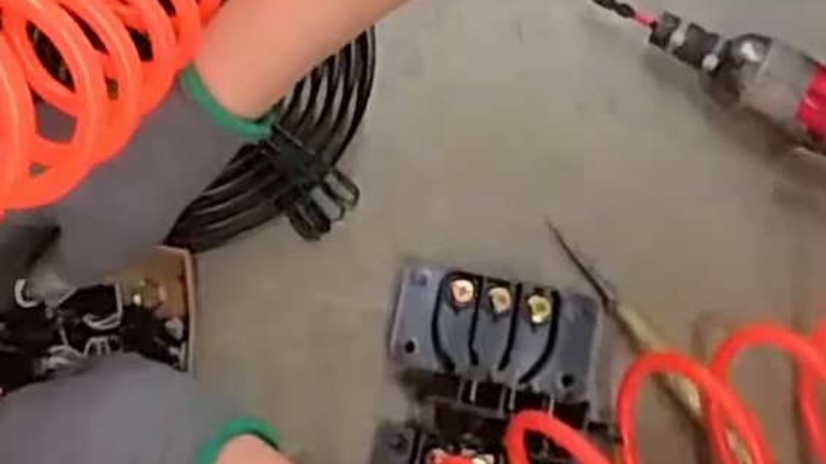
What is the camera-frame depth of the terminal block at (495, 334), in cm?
50.2
